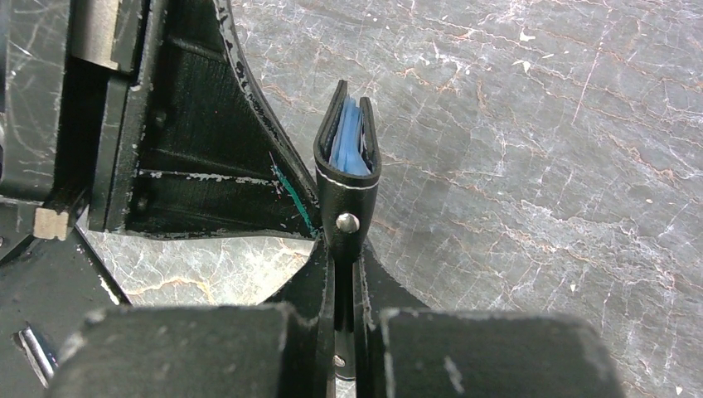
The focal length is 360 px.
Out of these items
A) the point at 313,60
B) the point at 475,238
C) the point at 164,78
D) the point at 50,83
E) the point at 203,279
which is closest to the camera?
the point at 50,83

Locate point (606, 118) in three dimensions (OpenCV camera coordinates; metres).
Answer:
(0.177, -0.056, 0.245)

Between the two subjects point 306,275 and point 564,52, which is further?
point 564,52

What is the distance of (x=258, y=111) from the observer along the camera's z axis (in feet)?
0.382

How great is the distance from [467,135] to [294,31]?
0.558 ft

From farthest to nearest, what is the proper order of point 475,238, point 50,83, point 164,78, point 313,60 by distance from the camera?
1. point 313,60
2. point 475,238
3. point 164,78
4. point 50,83

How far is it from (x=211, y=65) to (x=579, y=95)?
25.3 cm

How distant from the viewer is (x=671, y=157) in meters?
0.231

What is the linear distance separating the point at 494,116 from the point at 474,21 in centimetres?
8.4

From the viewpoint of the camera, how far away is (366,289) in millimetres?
88

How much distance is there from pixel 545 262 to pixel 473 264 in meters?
0.044

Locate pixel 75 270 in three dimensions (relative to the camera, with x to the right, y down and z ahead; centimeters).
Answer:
(-21.3, 5.5, 27.5)

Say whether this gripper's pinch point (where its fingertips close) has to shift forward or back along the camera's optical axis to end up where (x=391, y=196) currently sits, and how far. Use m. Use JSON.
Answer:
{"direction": "forward", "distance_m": 0.103}

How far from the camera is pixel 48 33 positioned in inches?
3.05

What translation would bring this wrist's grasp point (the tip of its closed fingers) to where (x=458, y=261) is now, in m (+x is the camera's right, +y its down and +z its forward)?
(0.073, 0.023, 0.085)

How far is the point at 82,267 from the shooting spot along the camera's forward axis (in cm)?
27.5

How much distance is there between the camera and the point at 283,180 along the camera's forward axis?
0.133m

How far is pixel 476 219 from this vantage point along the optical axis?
24.0cm

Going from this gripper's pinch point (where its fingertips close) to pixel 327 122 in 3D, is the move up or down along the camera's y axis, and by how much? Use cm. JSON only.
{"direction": "up", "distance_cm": 4.4}

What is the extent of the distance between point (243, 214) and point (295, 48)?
212 millimetres

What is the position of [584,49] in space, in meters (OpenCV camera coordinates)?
(0.173, -0.111, 0.260)

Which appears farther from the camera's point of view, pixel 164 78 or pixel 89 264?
pixel 89 264

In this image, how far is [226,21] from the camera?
96 millimetres

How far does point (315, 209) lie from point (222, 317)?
111 mm

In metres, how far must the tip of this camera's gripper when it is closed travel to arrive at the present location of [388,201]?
0.108

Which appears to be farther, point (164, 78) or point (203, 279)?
point (203, 279)

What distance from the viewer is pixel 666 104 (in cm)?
24.1
